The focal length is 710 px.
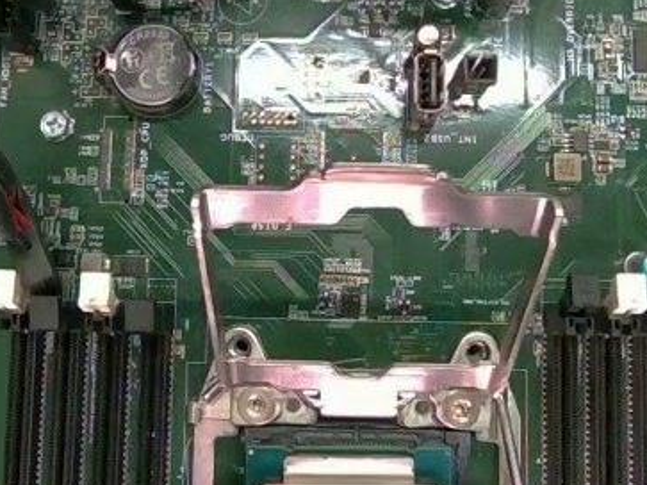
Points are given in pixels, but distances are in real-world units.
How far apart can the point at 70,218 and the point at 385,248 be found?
7.6cm

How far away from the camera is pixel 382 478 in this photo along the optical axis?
0.153 meters

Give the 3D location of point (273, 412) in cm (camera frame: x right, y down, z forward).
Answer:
(-1.1, 3.8, 16.0)

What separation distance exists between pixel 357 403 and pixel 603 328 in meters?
0.058

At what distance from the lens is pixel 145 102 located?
16.7 centimetres

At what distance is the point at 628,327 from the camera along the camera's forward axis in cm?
16.0

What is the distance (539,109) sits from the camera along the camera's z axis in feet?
0.564

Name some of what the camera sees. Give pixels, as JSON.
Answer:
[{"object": "cpu cover", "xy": [373, 197]}]

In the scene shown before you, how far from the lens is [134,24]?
0.167m

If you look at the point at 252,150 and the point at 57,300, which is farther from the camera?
the point at 252,150

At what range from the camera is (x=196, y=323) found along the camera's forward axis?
0.168 meters

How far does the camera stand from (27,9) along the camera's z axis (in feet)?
0.549

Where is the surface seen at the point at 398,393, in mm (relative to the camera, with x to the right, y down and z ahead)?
(17, 34, 159)

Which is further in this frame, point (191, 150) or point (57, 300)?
point (191, 150)

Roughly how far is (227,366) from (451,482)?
56mm

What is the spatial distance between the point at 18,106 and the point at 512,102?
0.398 ft

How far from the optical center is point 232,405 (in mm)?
160
